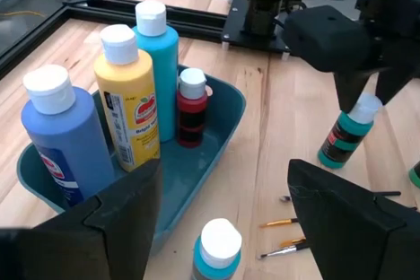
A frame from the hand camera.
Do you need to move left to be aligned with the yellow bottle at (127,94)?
Yes
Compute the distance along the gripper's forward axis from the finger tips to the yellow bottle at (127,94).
~13.9 centimetres
